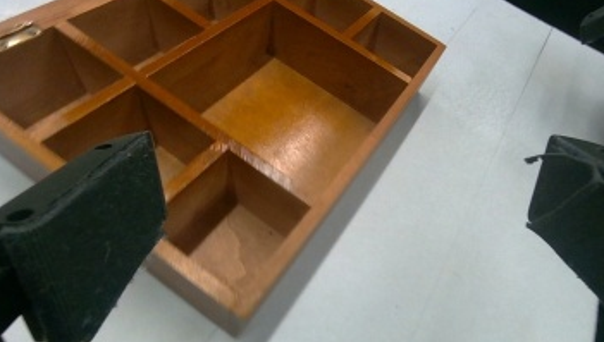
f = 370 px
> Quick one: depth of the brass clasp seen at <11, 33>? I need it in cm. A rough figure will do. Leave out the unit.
21
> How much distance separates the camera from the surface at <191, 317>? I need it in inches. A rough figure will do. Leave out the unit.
8
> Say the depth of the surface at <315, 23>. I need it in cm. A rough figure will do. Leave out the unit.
28
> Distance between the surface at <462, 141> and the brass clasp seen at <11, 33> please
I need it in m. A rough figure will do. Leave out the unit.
0.32
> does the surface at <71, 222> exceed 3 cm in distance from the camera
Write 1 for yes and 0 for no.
1
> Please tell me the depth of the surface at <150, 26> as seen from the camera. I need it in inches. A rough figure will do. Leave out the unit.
11
